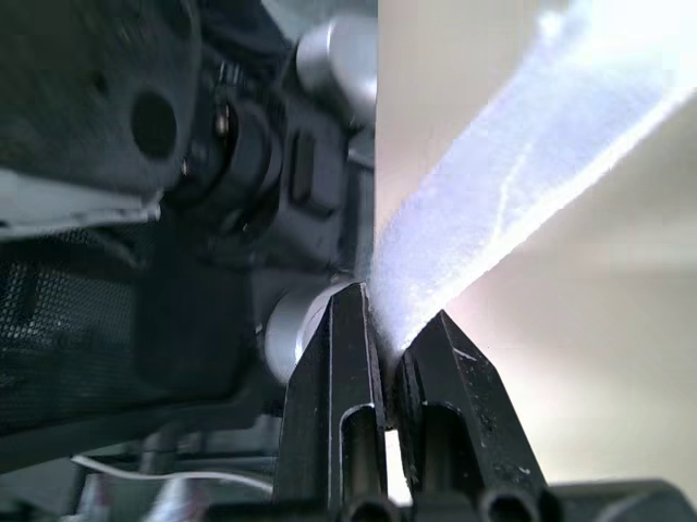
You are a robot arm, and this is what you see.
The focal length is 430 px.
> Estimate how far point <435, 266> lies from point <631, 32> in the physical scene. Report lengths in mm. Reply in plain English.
Point <631, 32> and point <435, 266> sit about 78 mm from each other.
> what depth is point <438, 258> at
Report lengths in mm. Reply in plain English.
Along the camera's viewing axis, point <438, 258> is 72 mm out.
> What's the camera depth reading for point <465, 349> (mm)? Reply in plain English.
The range from the camera to point <465, 349> is 71 mm.
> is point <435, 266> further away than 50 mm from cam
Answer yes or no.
yes
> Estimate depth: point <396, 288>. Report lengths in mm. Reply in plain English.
In this image, the depth of point <396, 288> is roughly 74 mm.
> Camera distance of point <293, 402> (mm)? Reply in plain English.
From the lens, point <293, 402> is about 65 mm away.
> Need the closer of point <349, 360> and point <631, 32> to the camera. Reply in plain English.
Depth-wise, of point <349, 360> and point <631, 32>, the nearer is point <349, 360>.
